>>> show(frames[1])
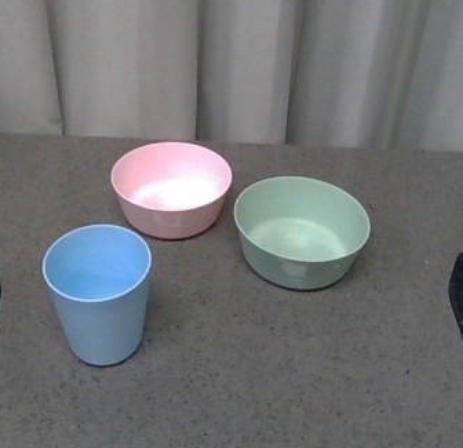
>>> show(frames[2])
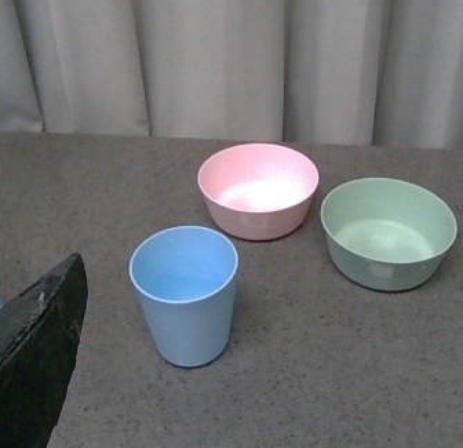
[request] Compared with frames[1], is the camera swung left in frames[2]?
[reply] Yes.
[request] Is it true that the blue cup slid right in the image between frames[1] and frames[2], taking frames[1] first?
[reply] Yes.
